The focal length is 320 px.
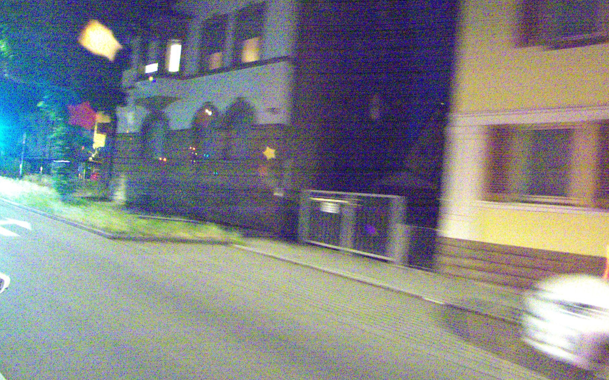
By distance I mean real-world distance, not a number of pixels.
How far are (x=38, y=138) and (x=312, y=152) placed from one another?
5029cm

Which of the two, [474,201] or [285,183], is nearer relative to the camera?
[474,201]

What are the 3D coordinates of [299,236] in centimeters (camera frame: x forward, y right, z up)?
(1018, -17, -145)

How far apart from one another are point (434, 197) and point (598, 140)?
665 centimetres

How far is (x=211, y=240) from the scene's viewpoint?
7748mm

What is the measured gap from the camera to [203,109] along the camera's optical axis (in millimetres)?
11482

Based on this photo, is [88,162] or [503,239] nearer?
[503,239]

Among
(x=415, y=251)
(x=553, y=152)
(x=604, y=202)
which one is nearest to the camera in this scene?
(x=604, y=202)

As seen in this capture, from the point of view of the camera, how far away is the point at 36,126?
45369mm

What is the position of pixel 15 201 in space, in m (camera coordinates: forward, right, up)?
(10.54, -9.62, -0.37)

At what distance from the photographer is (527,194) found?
21.2 feet

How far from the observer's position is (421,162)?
32.0m

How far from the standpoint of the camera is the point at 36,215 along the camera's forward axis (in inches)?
352

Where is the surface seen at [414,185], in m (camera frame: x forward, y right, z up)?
(12.79, 4.45, 0.18)

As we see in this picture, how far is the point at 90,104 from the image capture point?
9.60m

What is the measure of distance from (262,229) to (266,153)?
2.27 meters

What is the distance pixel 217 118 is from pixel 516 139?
878 centimetres

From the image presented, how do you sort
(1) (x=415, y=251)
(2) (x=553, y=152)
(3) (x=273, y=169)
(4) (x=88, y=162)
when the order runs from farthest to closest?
(4) (x=88, y=162), (3) (x=273, y=169), (1) (x=415, y=251), (2) (x=553, y=152)

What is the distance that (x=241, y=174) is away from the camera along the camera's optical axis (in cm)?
1029

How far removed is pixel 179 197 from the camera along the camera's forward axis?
11.7 meters

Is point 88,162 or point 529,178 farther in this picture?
point 88,162

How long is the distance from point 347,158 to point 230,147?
204 inches

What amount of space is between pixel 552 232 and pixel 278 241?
248 inches
